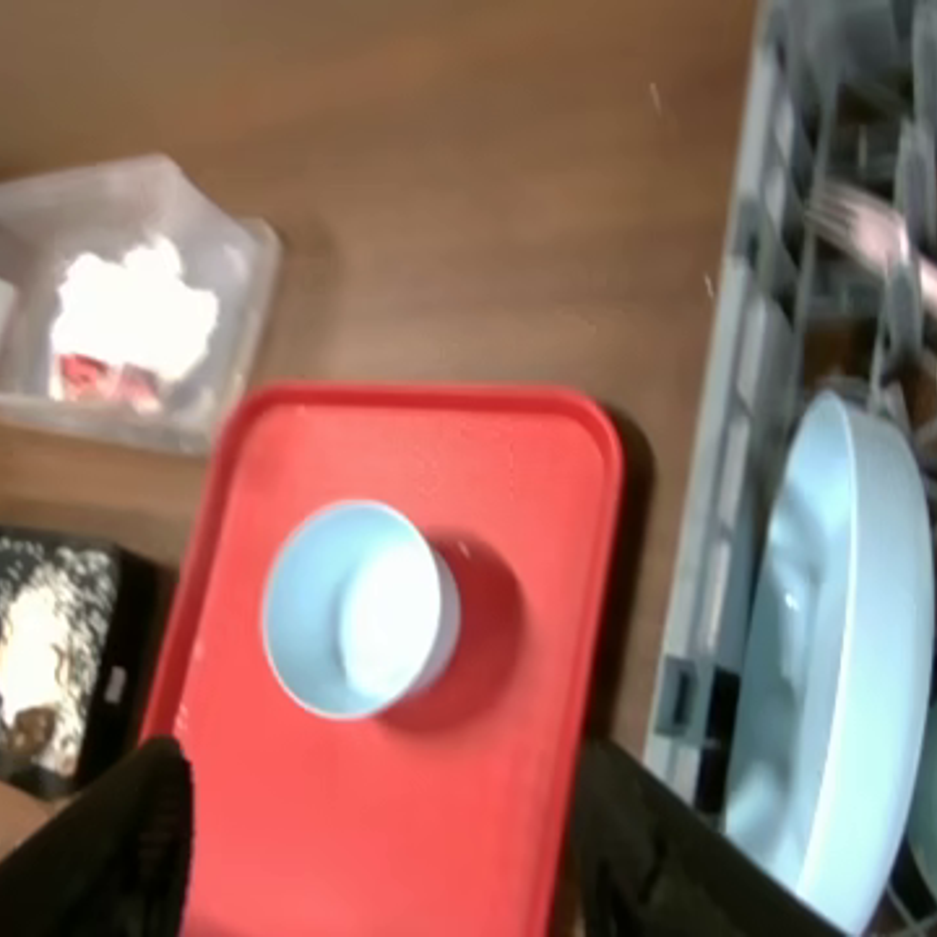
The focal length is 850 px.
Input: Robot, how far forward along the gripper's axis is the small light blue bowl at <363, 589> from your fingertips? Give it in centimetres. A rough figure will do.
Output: About 36 centimetres.
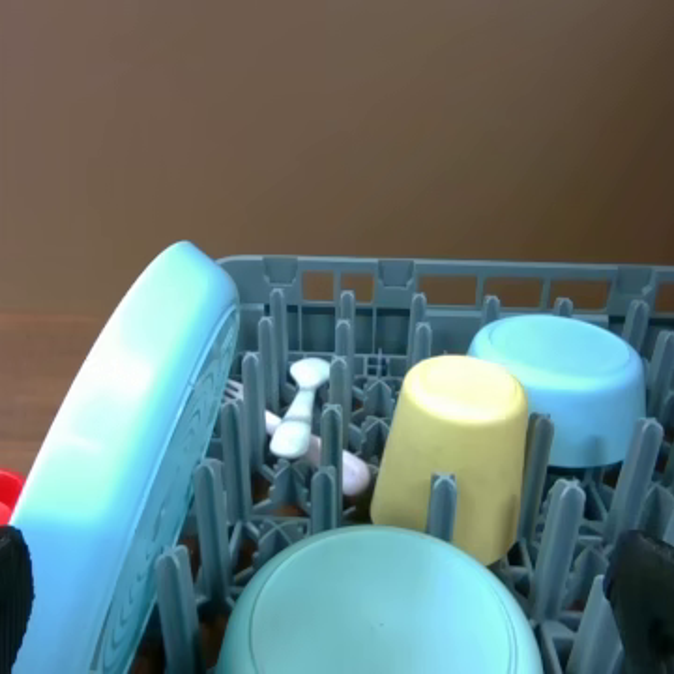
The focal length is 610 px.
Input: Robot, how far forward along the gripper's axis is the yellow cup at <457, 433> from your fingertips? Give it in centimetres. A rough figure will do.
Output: About 15 centimetres.
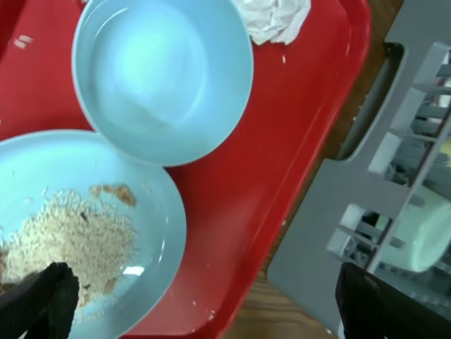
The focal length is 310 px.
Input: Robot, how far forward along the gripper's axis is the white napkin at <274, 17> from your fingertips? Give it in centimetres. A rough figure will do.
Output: About 21 centimetres.
